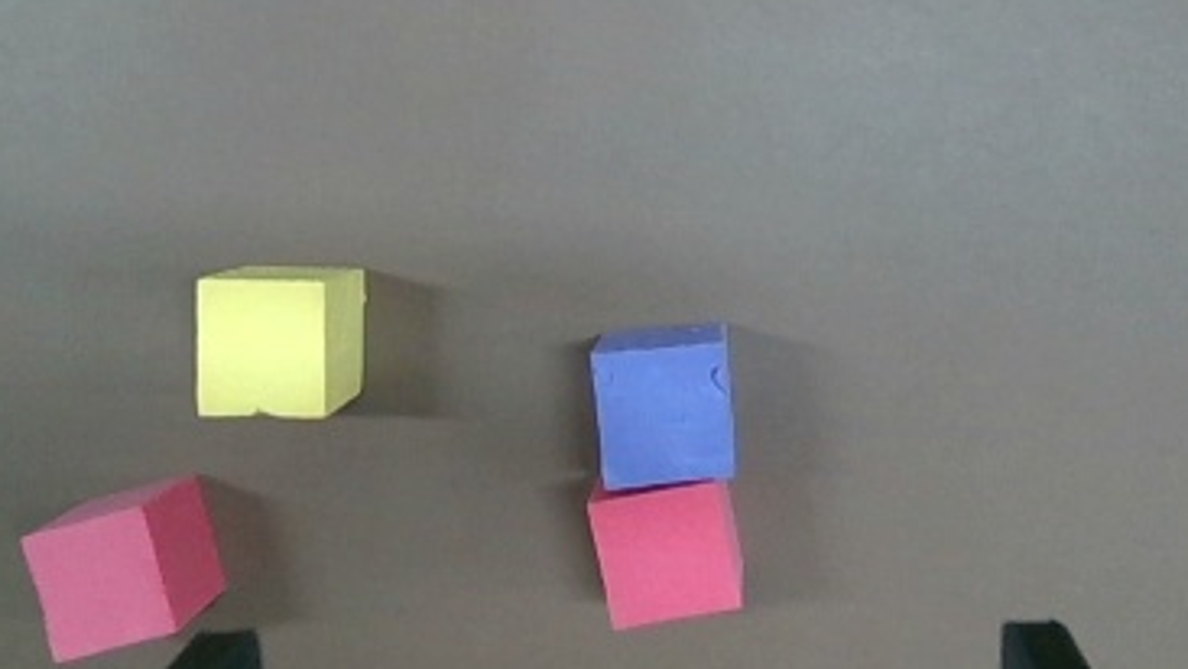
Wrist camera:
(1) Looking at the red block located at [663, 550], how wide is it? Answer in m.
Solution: ~0.063 m
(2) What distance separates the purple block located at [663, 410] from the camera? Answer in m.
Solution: ~0.557 m
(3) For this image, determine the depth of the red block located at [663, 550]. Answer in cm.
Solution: ~55.6 cm
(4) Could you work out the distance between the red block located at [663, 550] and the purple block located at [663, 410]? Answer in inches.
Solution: ~2.4 in
